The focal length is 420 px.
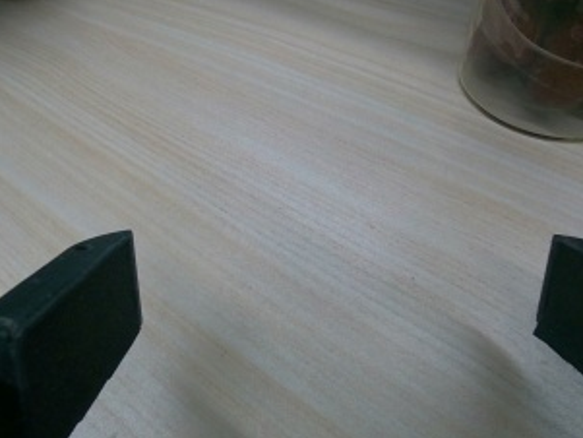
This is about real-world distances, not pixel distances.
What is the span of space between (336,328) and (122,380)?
56mm

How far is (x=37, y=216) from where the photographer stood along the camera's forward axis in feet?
0.460

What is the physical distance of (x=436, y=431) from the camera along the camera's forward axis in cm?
9.5

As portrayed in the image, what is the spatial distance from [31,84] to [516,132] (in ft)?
0.642

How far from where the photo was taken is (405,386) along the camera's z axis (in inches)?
3.98

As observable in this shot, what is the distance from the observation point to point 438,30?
0.180 meters

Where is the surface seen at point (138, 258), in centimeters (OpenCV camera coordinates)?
(-4.6, 1.2, 12.7)

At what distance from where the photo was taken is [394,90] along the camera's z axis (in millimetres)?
161

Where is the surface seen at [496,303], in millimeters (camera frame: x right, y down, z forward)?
(55, 22, 111)

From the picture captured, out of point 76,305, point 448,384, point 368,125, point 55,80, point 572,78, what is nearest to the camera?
point 76,305

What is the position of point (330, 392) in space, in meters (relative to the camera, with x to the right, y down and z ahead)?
(0.009, 0.042, 0.102)

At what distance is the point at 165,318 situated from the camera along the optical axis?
11.6 centimetres

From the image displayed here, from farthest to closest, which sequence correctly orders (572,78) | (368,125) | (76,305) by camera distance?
1. (368,125)
2. (572,78)
3. (76,305)

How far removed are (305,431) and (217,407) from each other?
0.071 ft

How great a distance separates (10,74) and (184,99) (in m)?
0.086

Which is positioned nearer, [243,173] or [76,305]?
[76,305]

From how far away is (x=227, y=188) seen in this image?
14.0 cm

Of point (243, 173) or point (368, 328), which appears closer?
point (368, 328)

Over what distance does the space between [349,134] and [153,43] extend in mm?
105

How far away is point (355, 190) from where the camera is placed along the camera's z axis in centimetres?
13.5

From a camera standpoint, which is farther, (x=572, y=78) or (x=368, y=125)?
(x=368, y=125)

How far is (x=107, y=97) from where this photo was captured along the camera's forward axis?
0.565ft

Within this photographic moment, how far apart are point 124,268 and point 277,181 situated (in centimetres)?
7.2
